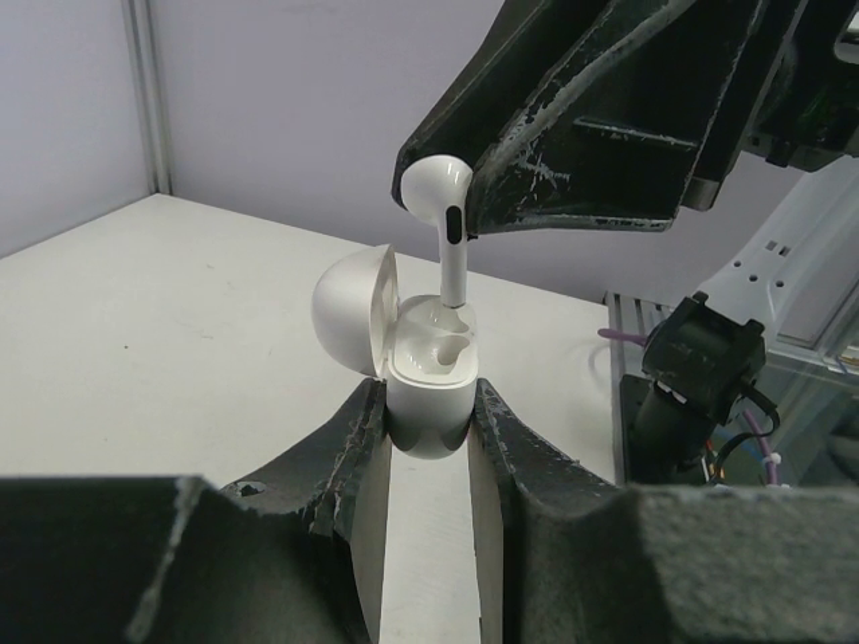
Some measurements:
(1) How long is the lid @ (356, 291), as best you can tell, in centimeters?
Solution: Estimated 2.8 cm.
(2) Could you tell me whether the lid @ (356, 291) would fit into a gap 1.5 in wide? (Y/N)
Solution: Y
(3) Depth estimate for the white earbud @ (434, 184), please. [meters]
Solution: That's 0.109 m.
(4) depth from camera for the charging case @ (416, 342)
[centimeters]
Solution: It's 12.2 cm away.
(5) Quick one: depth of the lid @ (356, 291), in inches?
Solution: Approximately 4.5 in.
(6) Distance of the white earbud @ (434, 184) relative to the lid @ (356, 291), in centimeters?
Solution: I'd say 2.8 cm.
